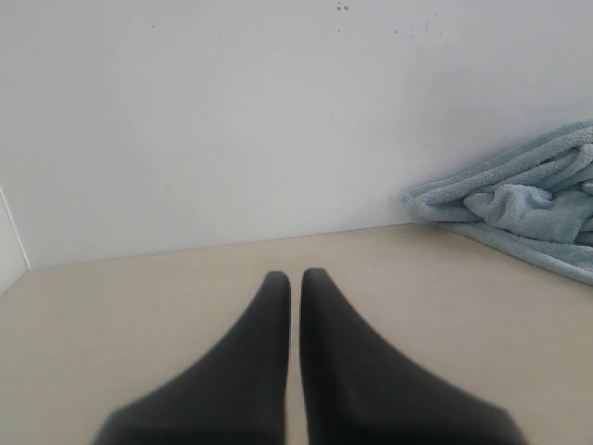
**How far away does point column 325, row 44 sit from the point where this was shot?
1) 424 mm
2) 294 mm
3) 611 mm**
3) 611 mm

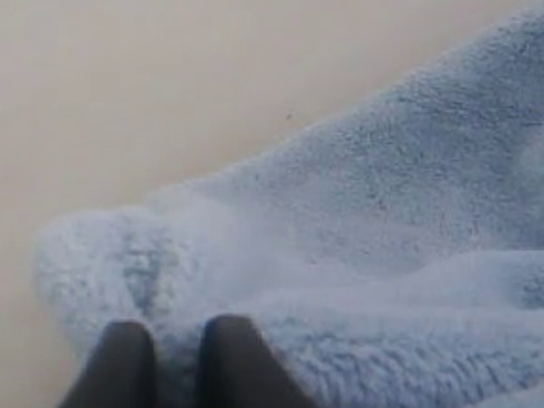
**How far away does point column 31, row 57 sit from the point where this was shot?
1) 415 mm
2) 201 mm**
1) 415 mm

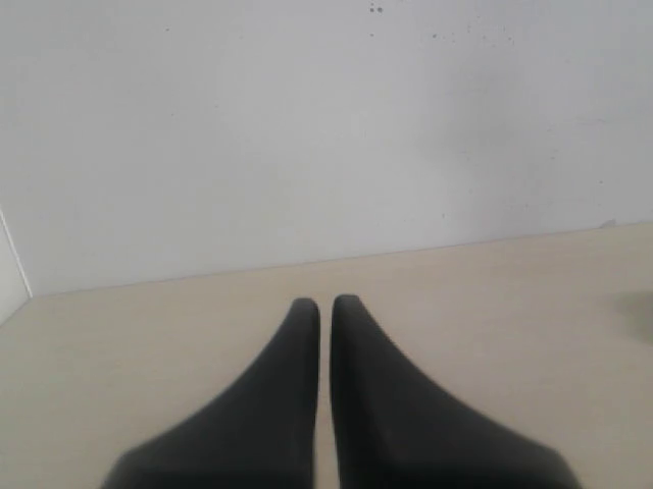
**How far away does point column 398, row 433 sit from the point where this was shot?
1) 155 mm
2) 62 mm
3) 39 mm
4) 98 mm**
2) 62 mm

